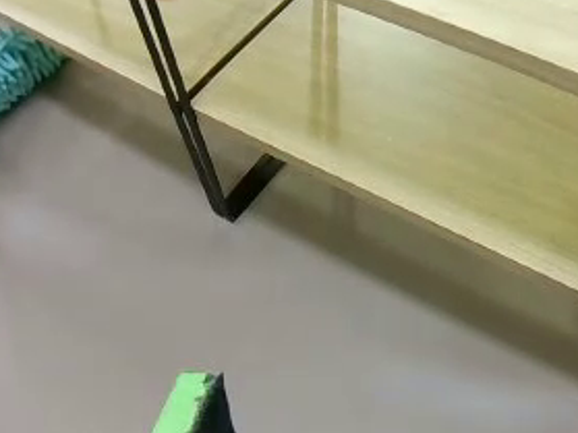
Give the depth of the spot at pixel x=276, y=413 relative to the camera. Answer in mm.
610 mm.
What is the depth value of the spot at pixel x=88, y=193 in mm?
742 mm.
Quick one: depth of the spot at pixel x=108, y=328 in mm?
659 mm.
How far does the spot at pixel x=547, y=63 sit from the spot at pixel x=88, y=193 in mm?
535 mm.
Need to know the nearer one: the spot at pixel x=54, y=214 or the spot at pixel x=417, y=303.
The spot at pixel x=417, y=303.
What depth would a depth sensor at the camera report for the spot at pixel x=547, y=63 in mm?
311 mm.
